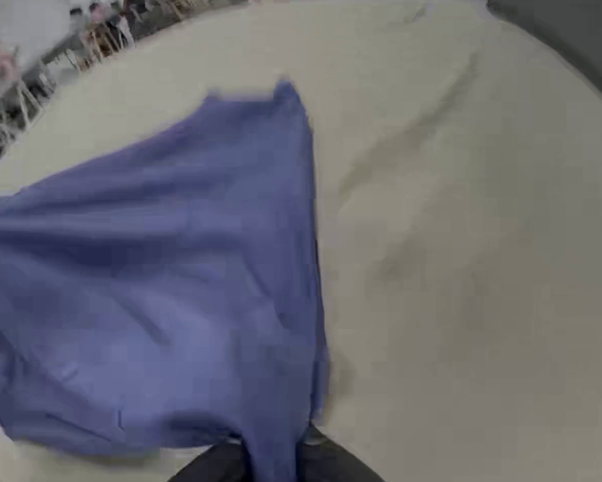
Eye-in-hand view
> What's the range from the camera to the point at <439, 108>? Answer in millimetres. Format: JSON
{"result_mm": 335}
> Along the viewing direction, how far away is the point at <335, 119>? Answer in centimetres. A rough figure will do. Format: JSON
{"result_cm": 35}
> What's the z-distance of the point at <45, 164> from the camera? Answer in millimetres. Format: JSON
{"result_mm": 500}
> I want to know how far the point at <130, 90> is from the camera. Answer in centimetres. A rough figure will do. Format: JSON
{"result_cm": 58}
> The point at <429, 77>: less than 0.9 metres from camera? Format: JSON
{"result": true}
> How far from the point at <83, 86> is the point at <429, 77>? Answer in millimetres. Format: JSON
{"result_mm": 1214}
